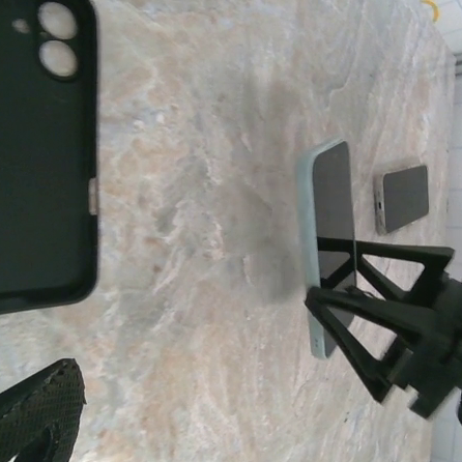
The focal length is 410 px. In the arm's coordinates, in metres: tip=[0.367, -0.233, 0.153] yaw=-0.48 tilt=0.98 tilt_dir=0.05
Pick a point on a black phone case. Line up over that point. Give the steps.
Black phone case: pixel (18, 189)
Where the gripper would land: (25, 306)
Error right in the image: about -0.002 m
Error up in the image: about 0.053 m
Image right, in the arm's axes = (cos(yaw), sin(yaw)) = (cos(-0.48), sin(-0.48)) = (0.887, -0.462)
Image up, in the arm's axes = (-sin(yaw), cos(yaw)) = (0.462, 0.887)
Move = error right * image right + error up * image up = -0.002 * (0.887, -0.462) + 0.053 * (0.462, 0.887) = (0.023, 0.048) m
Goal = tip + move = (0.367, -0.233) + (0.023, 0.048) = (0.390, -0.185) m
Distance to move = sqrt(0.023^2 + 0.048^2) = 0.053 m
Lined up before the move (within 0.02 m)? 0.053 >= 0.02, so no
